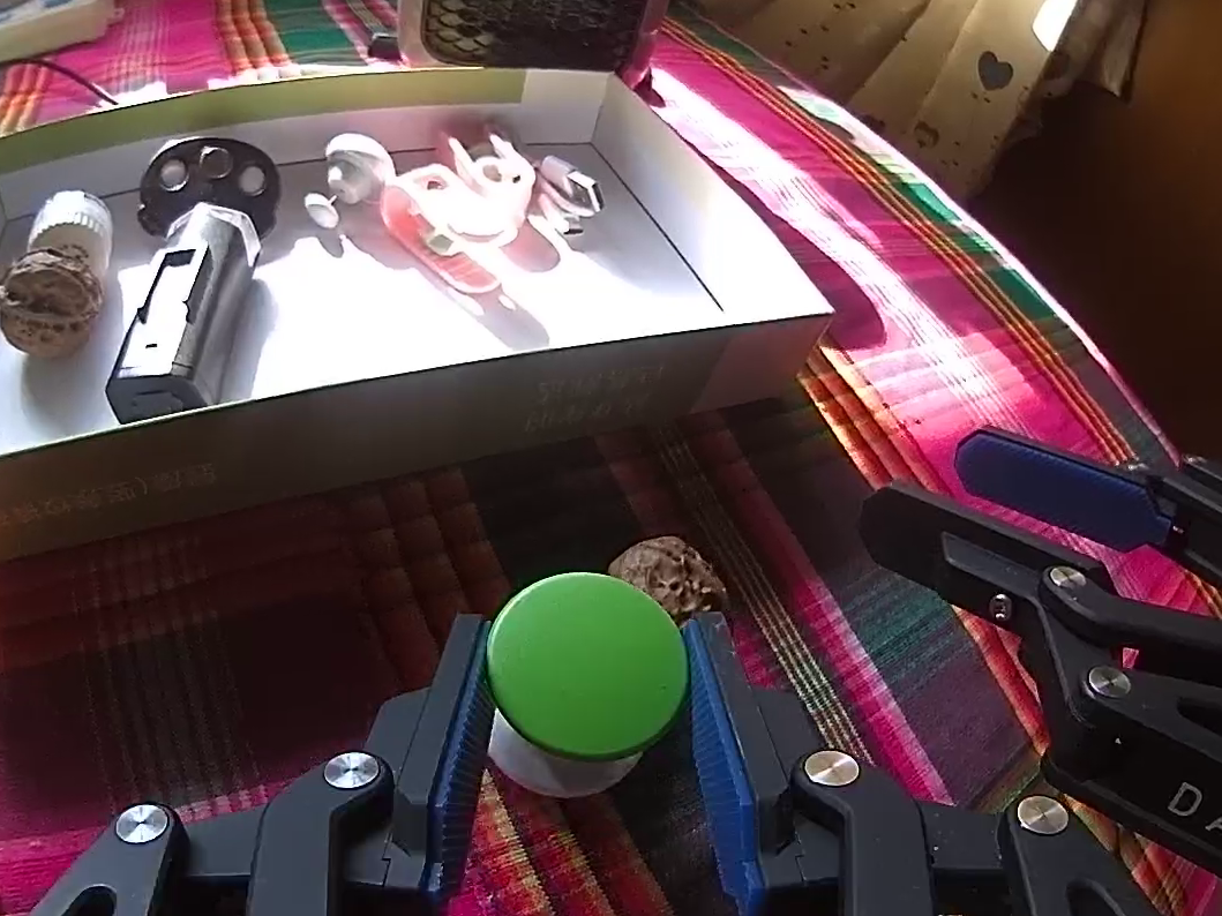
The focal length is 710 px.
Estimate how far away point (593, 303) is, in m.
0.22
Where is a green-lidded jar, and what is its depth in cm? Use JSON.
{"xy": [584, 659], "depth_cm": 10.2}
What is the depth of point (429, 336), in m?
0.19
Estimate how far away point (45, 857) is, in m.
0.09
